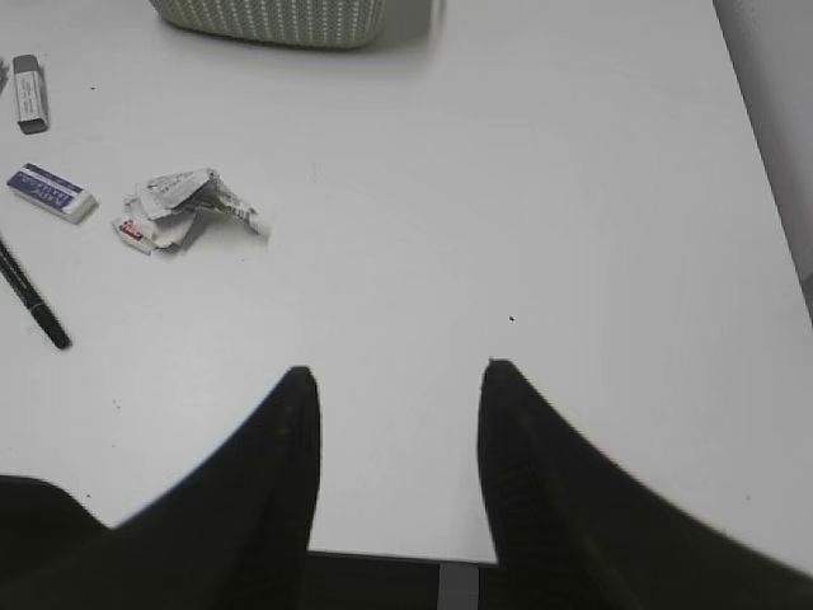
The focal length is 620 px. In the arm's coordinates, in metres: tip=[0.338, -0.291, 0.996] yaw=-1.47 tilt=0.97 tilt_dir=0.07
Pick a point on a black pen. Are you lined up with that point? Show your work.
Black pen: pixel (32, 301)
Where the gripper would land, going straight down: (380, 562)
Offset right in the picture ≈ -0.189 m
Offset up in the picture ≈ 0.131 m
Picture right, in the arm's axes = (cos(yaw), sin(yaw)) = (cos(-1.47), sin(-1.47)) = (0.101, -0.995)
Picture up, in the arm's axes = (-sin(yaw), cos(yaw)) = (0.995, 0.101)
Move = offset right · picture right + offset up · picture up = -0.189 · (0.101, -0.995) + 0.131 · (0.995, 0.101) = (0.111, 0.201) m
New position = tip + move = (0.338, -0.291) + (0.111, 0.201) = (0.449, -0.090) m
Length of the move = √(0.111² + 0.201²) = 0.230 m
Lined up (within 0.02 m)? 0.230 ≥ 0.02, so no
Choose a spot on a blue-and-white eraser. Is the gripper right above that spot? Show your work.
Blue-and-white eraser: pixel (41, 187)
Where the gripper would land, going straight down: (380, 562)
Offset right in the picture ≈ -0.202 m
Offset up in the picture ≈ 0.206 m
Picture right, in the arm's axes = (cos(yaw), sin(yaw)) = (cos(-1.47), sin(-1.47)) = (0.101, -0.995)
Picture up, in the arm's axes = (-sin(yaw), cos(yaw)) = (0.995, 0.101)
Move = offset right · picture right + offset up · picture up = -0.202 · (0.101, -0.995) + 0.206 · (0.995, 0.101) = (0.185, 0.222) m
New position = tip + move = (0.338, -0.291) + (0.185, 0.222) = (0.523, -0.069) m
Length of the move = √(0.185² + 0.222²) = 0.289 m
Lined up (within 0.02 m)? 0.289 ≥ 0.02, so no
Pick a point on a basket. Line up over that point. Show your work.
Basket: pixel (328, 24)
Where the gripper would land, going straight down: (380, 562)
Offset right in the picture ≈ -0.039 m
Offset up in the picture ≈ 0.345 m
Picture right, in the arm's axes = (cos(yaw), sin(yaw)) = (cos(-1.47), sin(-1.47)) = (0.101, -0.995)
Picture up, in the arm's axes = (-sin(yaw), cos(yaw)) = (0.995, 0.101)
Move = offset right · picture right + offset up · picture up = -0.039 · (0.101, -0.995) + 0.345 · (0.995, 0.101) = (0.339, 0.074) m
New position = tip + move = (0.338, -0.291) + (0.339, 0.074) = (0.677, -0.217) m
Length of the move = √(0.339² + 0.074²) = 0.347 m
Lined up before moving (within 0.02 m)? 0.347 ≥ 0.02, so no
